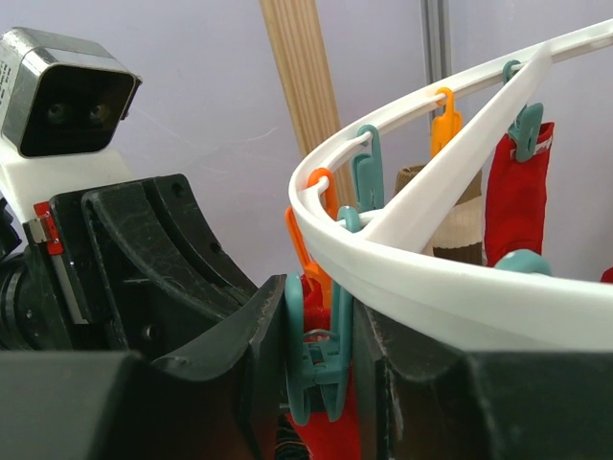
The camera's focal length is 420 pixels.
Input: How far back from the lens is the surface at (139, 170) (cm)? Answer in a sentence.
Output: The surface at (139, 170) is at a depth of 60.7 cm.
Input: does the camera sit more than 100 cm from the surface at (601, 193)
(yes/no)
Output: No
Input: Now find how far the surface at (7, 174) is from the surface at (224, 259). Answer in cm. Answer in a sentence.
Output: A string stretched from the surface at (224, 259) to the surface at (7, 174) would measure 8.7 cm.
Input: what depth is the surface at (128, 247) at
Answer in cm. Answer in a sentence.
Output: The surface at (128, 247) is at a depth of 15.5 cm.
